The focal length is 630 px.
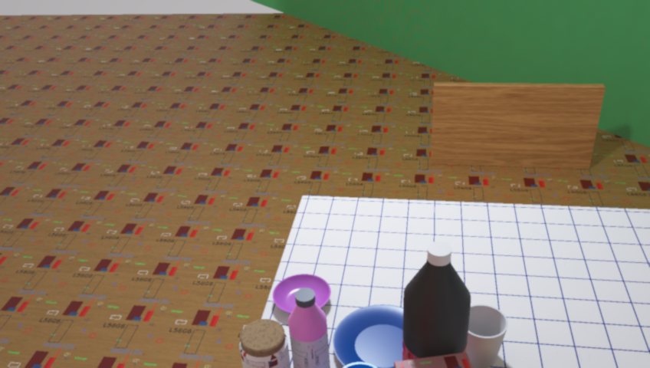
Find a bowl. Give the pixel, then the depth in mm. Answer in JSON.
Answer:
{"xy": [297, 282], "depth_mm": 1196}

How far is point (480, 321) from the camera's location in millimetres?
1032

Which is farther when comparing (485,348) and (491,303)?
(491,303)

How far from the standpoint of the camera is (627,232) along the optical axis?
128.8 centimetres

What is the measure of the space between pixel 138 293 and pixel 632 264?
1.746 metres

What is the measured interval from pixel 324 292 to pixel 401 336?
0.172m

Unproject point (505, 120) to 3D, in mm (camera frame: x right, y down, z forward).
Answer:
(820, -287, 2842)

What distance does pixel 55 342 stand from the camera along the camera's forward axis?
2.156m

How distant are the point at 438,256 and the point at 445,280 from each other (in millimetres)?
37

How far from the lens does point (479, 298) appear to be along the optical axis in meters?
1.148

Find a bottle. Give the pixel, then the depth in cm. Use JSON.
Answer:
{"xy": [308, 332], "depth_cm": 93.4}

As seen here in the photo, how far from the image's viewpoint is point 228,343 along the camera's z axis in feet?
6.907

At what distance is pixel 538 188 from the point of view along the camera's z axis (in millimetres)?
2800

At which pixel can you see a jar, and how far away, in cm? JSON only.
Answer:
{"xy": [264, 345], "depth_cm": 92.4}

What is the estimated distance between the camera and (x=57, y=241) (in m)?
2.654

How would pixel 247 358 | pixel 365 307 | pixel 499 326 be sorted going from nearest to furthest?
pixel 247 358
pixel 499 326
pixel 365 307

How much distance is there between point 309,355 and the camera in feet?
3.144

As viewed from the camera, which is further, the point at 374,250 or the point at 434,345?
the point at 374,250

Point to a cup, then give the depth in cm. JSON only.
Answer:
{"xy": [485, 326], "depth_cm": 103.3}

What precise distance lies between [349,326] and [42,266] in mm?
1854

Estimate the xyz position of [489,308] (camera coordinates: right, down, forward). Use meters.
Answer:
(0.267, 0.203, 1.017)
